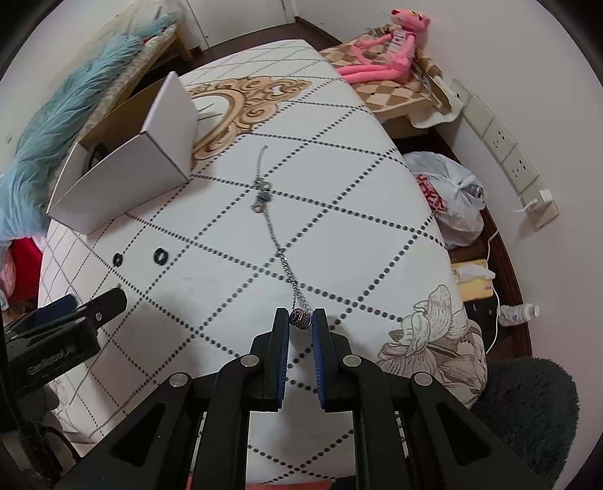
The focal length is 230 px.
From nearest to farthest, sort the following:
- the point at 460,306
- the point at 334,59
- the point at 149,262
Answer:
1. the point at 460,306
2. the point at 149,262
3. the point at 334,59

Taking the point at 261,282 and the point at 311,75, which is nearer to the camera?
the point at 261,282

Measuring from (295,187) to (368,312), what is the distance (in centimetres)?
10.1

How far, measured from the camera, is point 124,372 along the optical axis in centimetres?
14.0

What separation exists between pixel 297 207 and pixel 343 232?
0.122 feet

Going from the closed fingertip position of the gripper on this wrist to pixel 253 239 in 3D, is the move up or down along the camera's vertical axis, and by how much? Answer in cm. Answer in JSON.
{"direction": "up", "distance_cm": 4.8}

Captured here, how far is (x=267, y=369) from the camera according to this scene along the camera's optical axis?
0.239ft

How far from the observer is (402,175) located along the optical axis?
15.5 centimetres

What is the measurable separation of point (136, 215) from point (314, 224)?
17.9cm

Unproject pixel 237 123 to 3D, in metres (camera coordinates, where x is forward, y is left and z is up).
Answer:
(0.205, 0.064, 0.136)

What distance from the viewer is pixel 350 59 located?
566 mm

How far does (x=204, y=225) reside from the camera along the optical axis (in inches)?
6.65

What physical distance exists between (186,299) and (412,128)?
0.70 m

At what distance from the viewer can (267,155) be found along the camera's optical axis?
18.2 centimetres

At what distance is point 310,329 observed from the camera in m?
0.13

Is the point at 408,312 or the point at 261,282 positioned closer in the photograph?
the point at 408,312

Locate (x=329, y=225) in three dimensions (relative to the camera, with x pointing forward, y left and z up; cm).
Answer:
(15.2, -1.9, 2.0)

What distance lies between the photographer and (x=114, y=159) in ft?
0.42

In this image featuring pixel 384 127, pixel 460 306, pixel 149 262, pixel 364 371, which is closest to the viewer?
pixel 364 371

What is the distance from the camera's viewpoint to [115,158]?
0.424 ft

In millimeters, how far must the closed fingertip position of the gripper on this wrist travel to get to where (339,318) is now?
22

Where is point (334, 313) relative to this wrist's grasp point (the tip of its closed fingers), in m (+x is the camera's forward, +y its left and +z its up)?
(0.004, -0.020, 0.003)

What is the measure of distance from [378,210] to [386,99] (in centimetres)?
54.6

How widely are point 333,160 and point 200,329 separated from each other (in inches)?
6.22

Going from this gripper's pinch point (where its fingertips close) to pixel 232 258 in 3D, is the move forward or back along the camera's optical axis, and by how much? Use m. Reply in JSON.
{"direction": "forward", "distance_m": 0.026}

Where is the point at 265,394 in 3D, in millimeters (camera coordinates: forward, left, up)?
(63, 11, -43)

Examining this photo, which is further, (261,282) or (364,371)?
(261,282)
